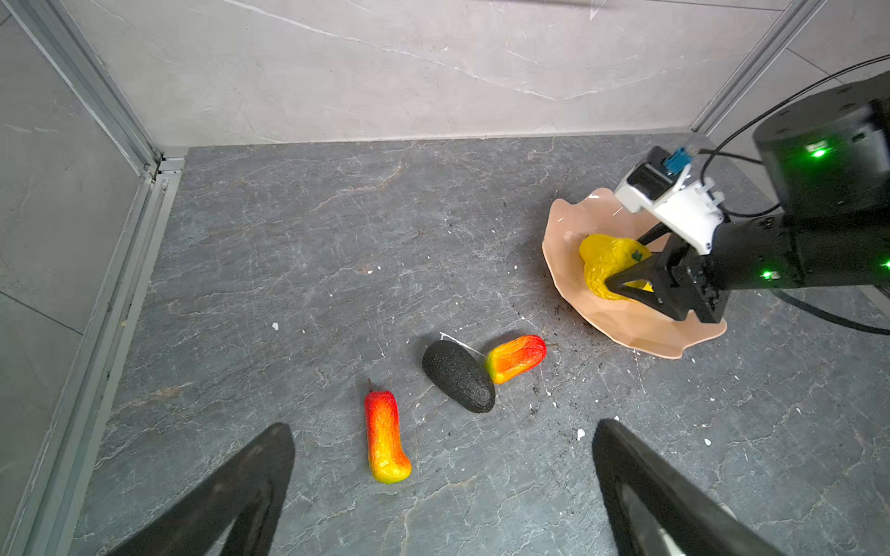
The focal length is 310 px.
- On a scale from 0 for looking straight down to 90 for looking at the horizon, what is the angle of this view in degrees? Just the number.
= 33
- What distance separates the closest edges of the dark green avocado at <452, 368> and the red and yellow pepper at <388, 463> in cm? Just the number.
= 4
